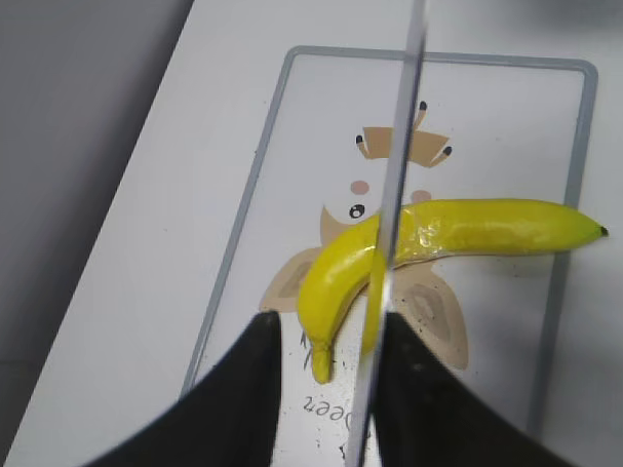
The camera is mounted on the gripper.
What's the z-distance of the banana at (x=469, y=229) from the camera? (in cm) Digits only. 29.7
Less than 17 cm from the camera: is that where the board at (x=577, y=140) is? no
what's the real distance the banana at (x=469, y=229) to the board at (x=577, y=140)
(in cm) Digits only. 10.3
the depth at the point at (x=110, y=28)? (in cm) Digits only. 44.8
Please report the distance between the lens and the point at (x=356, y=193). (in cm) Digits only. 36.4
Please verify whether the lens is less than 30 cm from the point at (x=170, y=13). no
